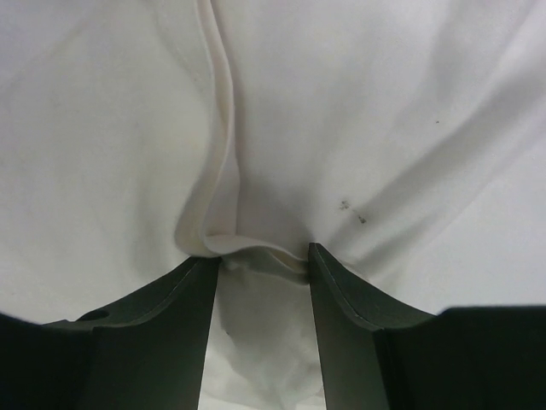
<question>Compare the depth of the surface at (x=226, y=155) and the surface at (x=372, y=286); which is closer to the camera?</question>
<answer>the surface at (x=372, y=286)</answer>
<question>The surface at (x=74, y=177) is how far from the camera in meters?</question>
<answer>0.127 meters</answer>
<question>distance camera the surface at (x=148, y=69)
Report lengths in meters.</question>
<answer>0.115 meters</answer>
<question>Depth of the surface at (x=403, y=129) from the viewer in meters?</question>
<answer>0.124 meters</answer>
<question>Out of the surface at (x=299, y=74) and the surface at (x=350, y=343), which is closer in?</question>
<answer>the surface at (x=350, y=343)</answer>
